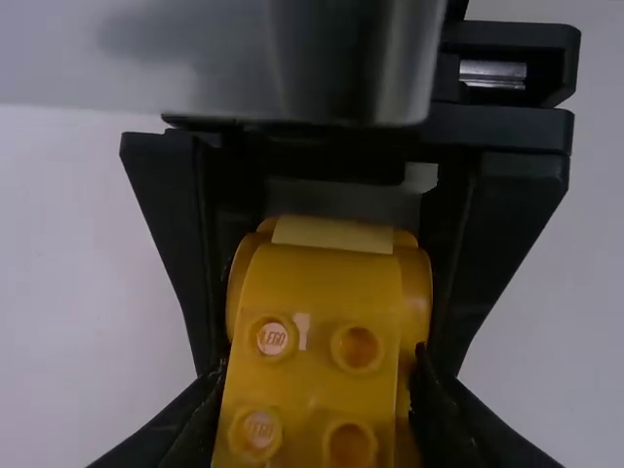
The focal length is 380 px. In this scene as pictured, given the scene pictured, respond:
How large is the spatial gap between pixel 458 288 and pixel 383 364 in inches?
1.11

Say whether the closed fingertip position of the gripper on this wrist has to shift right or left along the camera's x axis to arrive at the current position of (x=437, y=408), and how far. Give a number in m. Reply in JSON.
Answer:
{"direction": "right", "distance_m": 0.022}

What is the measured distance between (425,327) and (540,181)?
4.1 cm

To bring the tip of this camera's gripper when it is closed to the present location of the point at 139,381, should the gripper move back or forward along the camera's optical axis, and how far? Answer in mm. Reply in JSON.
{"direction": "forward", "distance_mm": 32}

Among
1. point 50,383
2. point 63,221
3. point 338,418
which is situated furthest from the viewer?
point 63,221

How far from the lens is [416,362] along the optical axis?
88 millimetres

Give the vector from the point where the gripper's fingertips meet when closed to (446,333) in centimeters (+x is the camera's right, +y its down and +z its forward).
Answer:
(3.1, -1.0, 0.1)

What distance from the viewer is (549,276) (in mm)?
132

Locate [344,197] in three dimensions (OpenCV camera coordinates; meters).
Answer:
(0.009, -0.015, 0.146)

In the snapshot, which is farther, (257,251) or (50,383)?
(50,383)

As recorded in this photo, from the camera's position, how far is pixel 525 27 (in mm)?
81

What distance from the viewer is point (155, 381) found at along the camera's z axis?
127 millimetres

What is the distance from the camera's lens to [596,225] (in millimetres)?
138

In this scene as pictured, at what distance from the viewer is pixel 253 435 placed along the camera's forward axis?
7.3 centimetres

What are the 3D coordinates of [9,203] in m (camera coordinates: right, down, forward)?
(-0.127, -0.014, 0.153)

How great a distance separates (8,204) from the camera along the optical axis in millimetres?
153

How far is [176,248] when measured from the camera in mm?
91

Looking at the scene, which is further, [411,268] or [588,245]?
[588,245]

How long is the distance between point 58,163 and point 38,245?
0.120 ft

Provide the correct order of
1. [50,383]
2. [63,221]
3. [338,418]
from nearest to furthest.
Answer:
[338,418], [50,383], [63,221]

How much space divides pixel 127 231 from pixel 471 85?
0.13 metres

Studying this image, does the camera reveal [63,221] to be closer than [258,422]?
No

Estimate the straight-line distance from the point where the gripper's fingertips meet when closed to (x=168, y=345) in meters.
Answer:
0.06

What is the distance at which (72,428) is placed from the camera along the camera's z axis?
0.403 feet

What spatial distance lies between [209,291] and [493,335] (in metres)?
0.09

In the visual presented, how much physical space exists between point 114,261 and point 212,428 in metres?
0.09

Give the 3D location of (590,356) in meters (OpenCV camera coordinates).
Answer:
(0.088, 0.039, 0.123)
